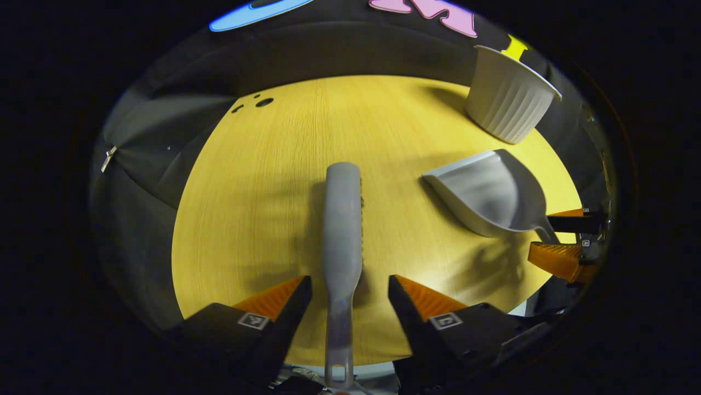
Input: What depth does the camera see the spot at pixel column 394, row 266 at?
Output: 17.4 centimeters
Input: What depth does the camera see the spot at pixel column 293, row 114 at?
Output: 32.6 centimeters
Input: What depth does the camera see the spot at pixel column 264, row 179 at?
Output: 24.1 centimeters
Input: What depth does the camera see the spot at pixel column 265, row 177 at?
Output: 24.2 centimeters
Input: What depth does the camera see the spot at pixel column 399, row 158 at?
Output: 24.8 centimeters
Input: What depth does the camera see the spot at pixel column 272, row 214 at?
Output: 21.1 centimeters
